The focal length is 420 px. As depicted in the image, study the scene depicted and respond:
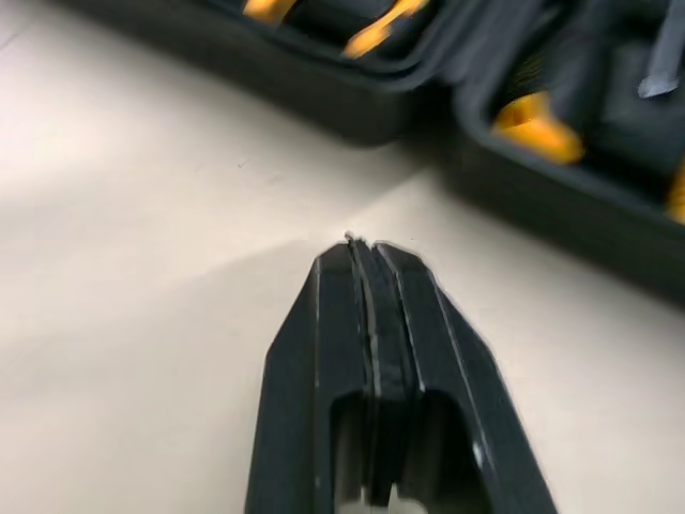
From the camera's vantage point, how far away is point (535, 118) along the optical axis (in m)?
0.13

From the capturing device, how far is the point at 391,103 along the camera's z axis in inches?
5.05

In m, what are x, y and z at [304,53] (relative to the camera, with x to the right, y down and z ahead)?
(-0.012, -0.063, 0.131)

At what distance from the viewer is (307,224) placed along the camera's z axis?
0.14 metres

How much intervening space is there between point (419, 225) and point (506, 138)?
0.04 meters

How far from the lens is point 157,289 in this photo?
0.13 m

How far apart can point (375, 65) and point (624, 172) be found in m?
0.09

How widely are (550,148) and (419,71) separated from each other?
4.7cm

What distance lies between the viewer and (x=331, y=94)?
13.5 cm

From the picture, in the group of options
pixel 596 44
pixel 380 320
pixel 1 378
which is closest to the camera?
pixel 380 320

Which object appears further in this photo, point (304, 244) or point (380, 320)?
point (304, 244)

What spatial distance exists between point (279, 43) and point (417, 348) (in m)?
0.11

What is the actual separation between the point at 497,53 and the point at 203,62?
0.10m

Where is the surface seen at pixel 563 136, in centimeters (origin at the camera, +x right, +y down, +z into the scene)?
(6.9, -3.7, 13.0)

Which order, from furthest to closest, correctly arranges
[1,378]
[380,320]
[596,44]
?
[596,44] → [1,378] → [380,320]

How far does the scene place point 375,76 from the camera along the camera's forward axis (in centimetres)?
12.8

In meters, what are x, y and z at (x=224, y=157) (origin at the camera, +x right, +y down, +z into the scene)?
(-0.042, -0.034, 0.146)

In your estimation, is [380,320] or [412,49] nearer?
[380,320]

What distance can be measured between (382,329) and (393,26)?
126 millimetres

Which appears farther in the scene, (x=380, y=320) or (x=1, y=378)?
(x=1, y=378)

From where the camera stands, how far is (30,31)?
17.2cm

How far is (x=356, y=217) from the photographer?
0.14 metres

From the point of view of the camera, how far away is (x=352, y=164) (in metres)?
0.14
